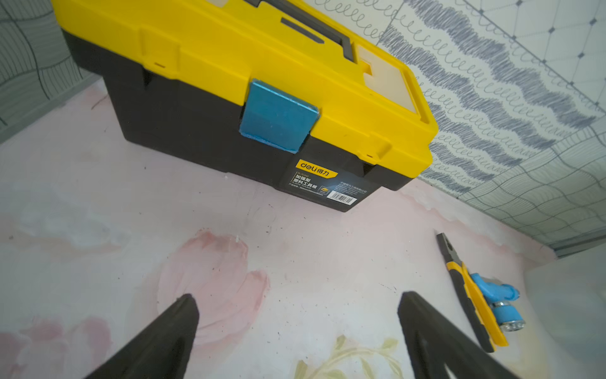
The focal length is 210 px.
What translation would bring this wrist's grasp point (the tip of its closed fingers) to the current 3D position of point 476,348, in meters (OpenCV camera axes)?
(0.053, -0.005, -0.031)

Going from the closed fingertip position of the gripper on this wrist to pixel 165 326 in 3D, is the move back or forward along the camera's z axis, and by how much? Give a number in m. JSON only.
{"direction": "back", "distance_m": 0.021}

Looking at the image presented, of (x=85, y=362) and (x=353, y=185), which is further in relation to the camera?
(x=353, y=185)

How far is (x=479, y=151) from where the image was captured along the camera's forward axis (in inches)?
17.10

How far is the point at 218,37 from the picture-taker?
153 millimetres

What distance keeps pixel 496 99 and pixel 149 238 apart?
54.9 cm

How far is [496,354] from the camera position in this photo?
319mm

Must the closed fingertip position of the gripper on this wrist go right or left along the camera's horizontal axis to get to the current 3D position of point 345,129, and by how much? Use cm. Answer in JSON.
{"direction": "right", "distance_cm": 4.2}

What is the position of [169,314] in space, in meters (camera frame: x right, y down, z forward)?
(-0.049, 0.045, 0.080)

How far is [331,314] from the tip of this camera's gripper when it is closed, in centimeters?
19.4

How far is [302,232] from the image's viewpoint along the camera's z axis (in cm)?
30.2

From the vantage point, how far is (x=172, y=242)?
23.4 centimetres

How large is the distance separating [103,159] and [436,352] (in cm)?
34.4

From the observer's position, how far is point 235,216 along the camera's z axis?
0.909ft

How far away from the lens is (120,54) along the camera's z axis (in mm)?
161

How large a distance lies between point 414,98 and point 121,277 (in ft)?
1.152

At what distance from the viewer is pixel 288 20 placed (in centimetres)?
21.5

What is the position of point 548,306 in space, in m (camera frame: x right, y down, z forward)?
(0.489, 0.222, 0.417)

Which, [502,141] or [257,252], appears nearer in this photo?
[257,252]

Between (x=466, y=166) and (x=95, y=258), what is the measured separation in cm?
63.0

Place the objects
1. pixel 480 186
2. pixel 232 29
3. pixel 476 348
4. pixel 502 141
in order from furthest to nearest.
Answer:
pixel 480 186, pixel 502 141, pixel 232 29, pixel 476 348

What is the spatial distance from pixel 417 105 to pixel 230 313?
290mm

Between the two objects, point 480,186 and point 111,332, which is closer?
point 111,332

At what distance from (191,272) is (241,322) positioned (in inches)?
2.87

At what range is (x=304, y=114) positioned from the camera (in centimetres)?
18.5

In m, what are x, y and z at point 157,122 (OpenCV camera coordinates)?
(-0.153, -0.064, 0.226)

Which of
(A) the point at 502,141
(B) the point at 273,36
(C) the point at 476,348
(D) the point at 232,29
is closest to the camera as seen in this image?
(C) the point at 476,348
